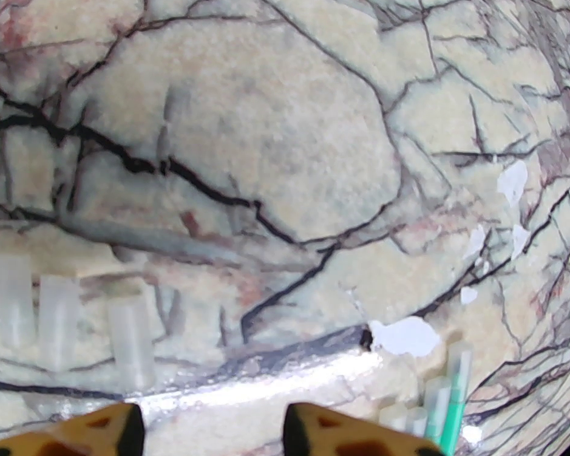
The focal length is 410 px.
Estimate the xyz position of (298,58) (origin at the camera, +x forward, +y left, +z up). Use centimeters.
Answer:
(16.0, -0.7, 7.1)

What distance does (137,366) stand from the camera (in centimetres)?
15.0

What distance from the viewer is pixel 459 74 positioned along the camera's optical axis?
0.193 m

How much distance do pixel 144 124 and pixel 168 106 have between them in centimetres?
1.2

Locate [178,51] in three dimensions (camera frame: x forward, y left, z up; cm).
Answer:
(14.3, 3.9, 6.9)

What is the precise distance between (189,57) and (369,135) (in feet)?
0.275

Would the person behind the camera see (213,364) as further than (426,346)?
No

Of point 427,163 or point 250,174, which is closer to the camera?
point 250,174

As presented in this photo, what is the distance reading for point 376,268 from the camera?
18.4 cm

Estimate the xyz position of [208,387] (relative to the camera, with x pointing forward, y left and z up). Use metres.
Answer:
(0.162, 0.031, -0.068)

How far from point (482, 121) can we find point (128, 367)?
0.713 ft

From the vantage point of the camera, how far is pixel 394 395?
0.199 m

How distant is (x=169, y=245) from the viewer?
0.492 ft

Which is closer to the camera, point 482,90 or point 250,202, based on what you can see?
point 250,202

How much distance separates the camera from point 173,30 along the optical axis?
0.141 m

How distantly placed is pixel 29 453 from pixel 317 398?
147 millimetres

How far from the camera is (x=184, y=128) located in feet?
0.483

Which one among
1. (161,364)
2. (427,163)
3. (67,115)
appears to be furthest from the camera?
(427,163)

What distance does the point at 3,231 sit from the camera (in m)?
0.126

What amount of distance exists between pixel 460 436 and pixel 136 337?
0.224 m

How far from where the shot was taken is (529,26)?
0.719 feet

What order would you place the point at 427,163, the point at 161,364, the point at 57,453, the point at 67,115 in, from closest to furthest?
the point at 57,453 → the point at 67,115 → the point at 161,364 → the point at 427,163

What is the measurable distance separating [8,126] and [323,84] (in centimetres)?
12.9
